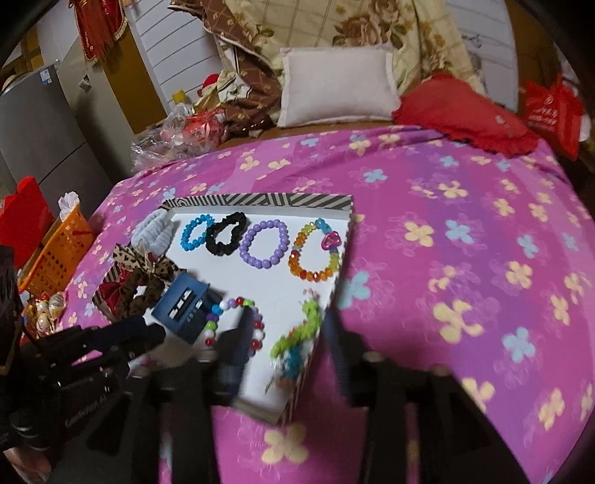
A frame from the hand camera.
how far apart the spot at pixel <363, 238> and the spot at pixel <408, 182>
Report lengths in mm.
In the real scene, the spot at pixel <363, 238> and the spot at pixel <408, 182> are separated by 136 mm, point to point.
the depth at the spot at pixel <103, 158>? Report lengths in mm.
Along the camera's viewing axis, the spot at pixel <103, 158> is 1241 mm out.
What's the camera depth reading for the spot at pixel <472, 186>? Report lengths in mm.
Seen from the camera, the spot at pixel <472, 186> lies at a depth of 247 mm.
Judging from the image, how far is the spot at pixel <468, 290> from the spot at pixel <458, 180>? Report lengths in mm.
The distance from the spot at pixel <468, 290> to the spot at pixel <458, 180> is 202 mm.
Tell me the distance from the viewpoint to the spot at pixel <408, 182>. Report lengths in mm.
In camera coordinates, the spot at pixel <408, 182> has a depth of 287 mm.
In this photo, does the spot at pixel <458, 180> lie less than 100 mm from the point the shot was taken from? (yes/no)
No.
